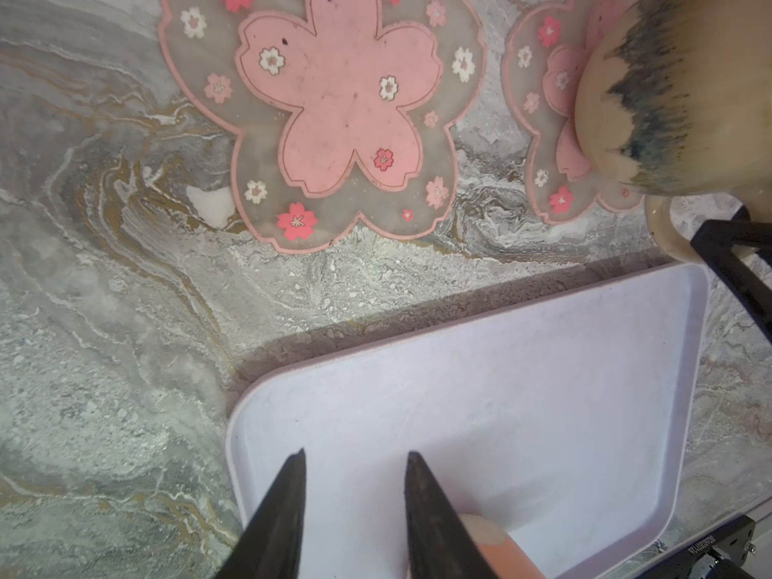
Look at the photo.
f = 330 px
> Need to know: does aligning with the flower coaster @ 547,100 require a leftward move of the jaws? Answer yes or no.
no
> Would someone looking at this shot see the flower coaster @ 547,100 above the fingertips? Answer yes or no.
yes
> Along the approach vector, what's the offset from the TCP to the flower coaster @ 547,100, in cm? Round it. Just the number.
16
